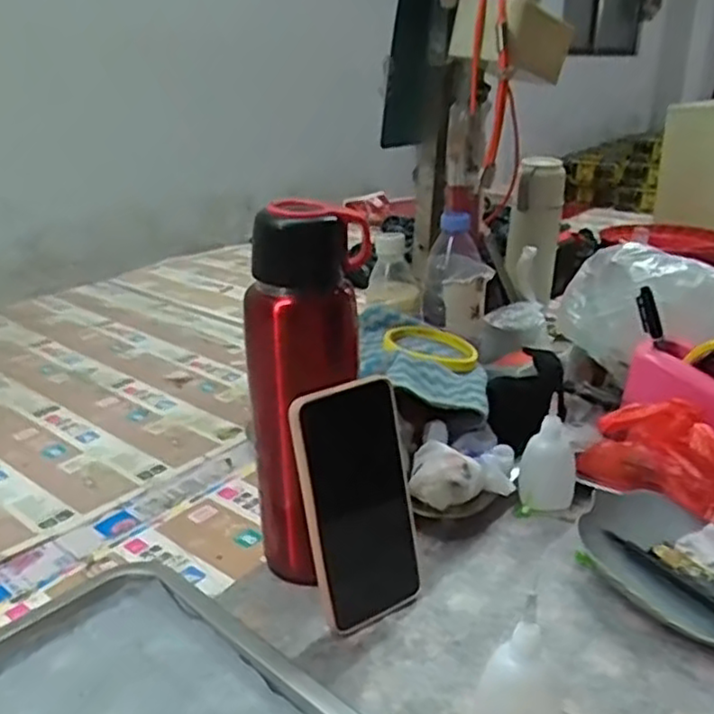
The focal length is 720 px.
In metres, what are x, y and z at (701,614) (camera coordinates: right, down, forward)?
(0.227, 0.169, 0.472)

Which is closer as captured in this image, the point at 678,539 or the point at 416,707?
the point at 416,707

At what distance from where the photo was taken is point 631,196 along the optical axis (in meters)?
1.731

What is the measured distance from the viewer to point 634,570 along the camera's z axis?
0.512 meters

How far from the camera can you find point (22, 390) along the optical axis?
82.7cm

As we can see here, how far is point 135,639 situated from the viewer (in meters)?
0.469

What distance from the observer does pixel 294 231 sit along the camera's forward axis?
17.51 inches

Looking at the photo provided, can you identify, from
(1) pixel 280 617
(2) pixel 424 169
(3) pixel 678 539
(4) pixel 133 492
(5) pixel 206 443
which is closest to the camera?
(1) pixel 280 617

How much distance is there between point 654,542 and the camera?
1.782ft

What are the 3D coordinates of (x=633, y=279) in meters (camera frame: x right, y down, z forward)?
(0.254, -0.071, 0.660)

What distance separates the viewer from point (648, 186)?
1672 millimetres

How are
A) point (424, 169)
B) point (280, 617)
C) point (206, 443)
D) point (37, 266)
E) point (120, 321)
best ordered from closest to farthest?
point (280, 617)
point (206, 443)
point (424, 169)
point (120, 321)
point (37, 266)

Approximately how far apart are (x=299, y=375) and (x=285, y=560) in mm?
143

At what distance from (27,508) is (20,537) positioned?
0.130 feet

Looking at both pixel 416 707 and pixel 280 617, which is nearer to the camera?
pixel 416 707

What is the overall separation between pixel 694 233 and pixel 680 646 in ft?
3.369

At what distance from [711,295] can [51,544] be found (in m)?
0.607

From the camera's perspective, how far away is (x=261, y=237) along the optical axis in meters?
0.449

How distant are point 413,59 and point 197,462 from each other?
0.489 m

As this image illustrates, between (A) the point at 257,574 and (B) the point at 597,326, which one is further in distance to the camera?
(B) the point at 597,326

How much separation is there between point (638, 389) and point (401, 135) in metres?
0.407

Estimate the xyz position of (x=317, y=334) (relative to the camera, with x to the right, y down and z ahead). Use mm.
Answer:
(-26, -15, 475)

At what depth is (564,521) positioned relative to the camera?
0.578m
